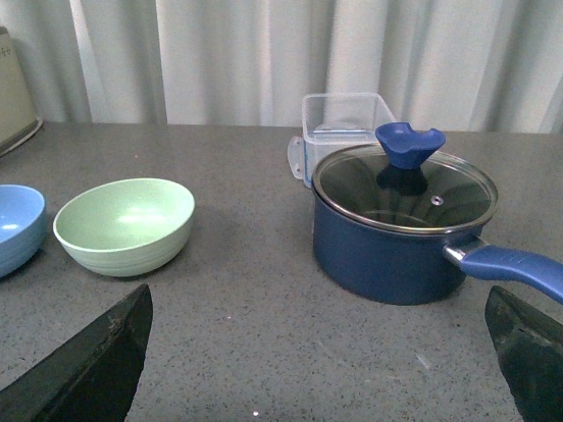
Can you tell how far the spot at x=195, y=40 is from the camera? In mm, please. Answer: Approximately 700 millimetres
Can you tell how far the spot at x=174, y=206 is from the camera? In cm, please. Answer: Approximately 45.2 centimetres
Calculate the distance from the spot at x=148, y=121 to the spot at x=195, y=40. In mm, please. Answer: Approximately 194 millimetres
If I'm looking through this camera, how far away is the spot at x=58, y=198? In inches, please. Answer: Approximately 21.2 inches
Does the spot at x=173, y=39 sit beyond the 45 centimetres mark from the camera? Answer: Yes
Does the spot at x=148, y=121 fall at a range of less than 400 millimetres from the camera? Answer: No
